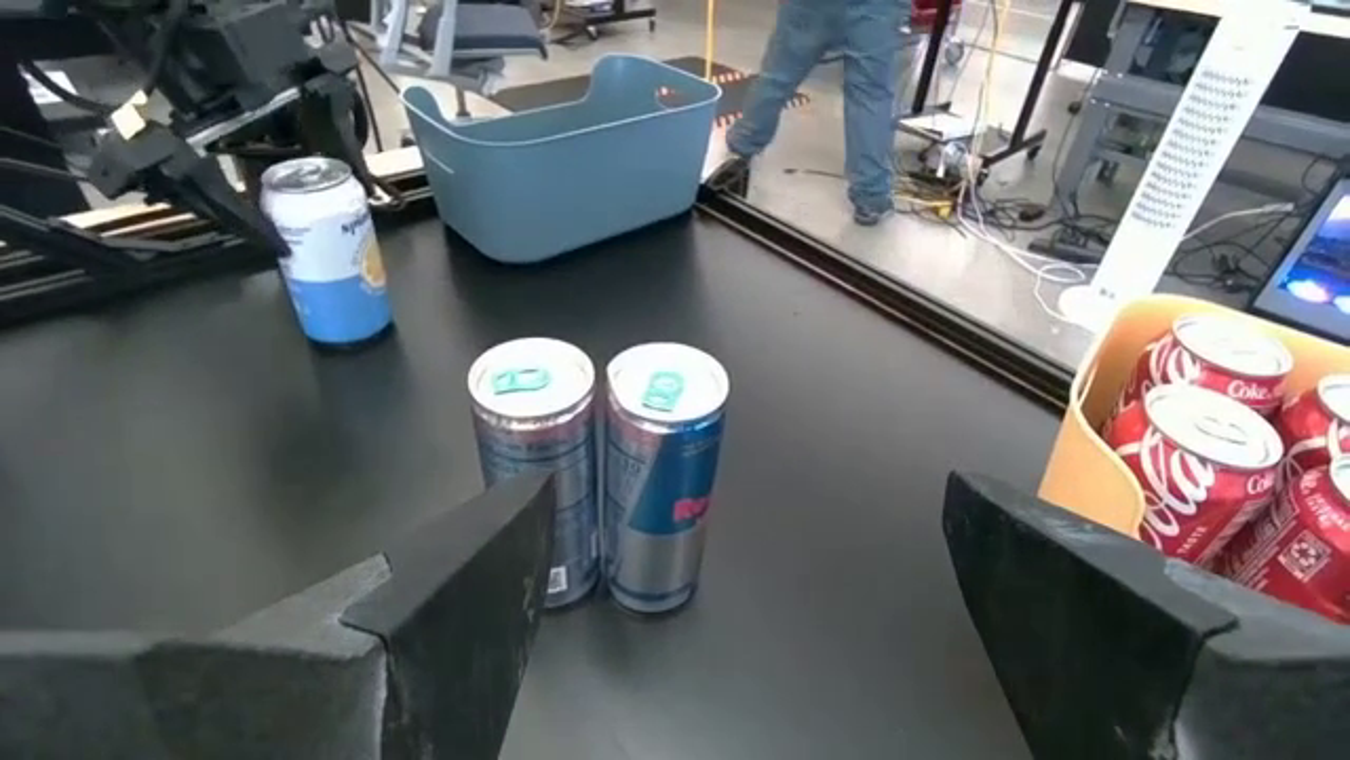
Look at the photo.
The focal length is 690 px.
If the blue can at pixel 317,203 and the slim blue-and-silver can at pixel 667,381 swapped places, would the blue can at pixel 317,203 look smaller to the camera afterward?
no
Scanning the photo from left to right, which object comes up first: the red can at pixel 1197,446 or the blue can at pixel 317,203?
the blue can
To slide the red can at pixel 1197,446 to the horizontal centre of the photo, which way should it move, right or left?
left
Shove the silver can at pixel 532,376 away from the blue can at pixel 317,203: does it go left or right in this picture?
right
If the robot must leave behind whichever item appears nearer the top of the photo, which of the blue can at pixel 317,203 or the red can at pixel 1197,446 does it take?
the red can
